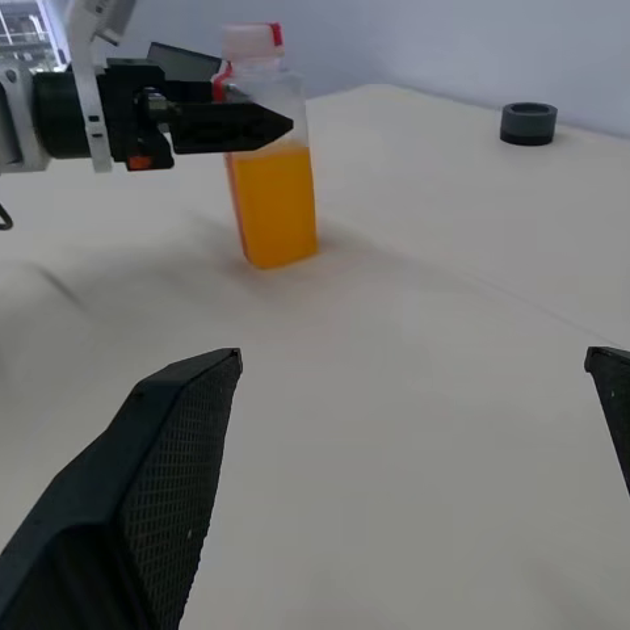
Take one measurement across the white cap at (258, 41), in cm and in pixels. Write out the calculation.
Real size ≈ 3.5 cm
Endpoints: (224, 43), (283, 40)
Size in pixels = √((283 - 224)² + (43 - 40)²) = 59 px
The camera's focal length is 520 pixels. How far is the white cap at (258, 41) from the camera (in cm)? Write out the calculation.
Depth = focal length · real size / size in pixels = 520 · 3.5 / 59 = 30.8 cm
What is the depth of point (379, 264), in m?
0.383
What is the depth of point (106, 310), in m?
0.351
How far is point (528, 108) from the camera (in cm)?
60.2
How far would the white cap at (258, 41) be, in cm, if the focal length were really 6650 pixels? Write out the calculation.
Depth = focal length · real size / size in pixels = 6650 · 3.5 / 59 = 394.5 cm
